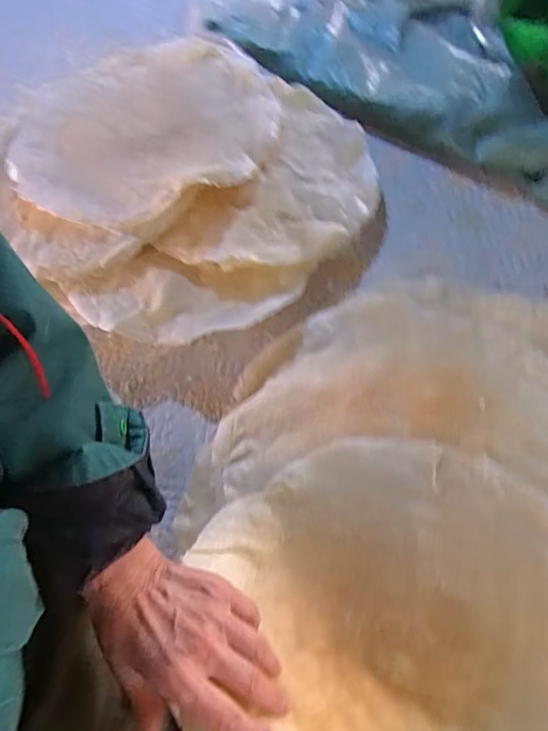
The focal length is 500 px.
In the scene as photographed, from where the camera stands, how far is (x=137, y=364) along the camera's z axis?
646 millimetres

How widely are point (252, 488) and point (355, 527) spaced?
10.8 centimetres

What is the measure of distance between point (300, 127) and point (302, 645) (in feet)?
2.29

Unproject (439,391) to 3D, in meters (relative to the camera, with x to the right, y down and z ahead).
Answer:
(0.173, 0.028, 0.526)

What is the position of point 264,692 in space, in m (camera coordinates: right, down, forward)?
(-0.007, 0.228, 0.339)

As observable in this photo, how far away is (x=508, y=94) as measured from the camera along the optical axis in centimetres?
73.1

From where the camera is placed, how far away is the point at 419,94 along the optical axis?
2.675ft

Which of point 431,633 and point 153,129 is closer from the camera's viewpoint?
point 431,633

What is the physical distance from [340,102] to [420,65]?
16.6 cm

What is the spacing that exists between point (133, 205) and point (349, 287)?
0.29 meters

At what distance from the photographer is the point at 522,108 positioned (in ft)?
2.35

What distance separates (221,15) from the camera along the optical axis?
3.239 ft

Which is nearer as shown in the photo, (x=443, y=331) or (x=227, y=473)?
(x=227, y=473)

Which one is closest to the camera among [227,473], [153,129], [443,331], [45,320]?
[45,320]

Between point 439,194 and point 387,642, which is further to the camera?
point 439,194

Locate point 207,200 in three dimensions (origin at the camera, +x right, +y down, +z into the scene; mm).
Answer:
(-83, -205, 634)

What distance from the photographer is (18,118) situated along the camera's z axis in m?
0.78

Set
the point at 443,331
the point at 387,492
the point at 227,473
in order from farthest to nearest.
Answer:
the point at 443,331
the point at 227,473
the point at 387,492

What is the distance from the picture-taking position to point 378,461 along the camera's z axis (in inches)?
19.08

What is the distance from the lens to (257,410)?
571mm

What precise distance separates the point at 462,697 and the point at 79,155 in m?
0.77

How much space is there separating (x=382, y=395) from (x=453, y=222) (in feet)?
1.01

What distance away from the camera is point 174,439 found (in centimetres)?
57.9
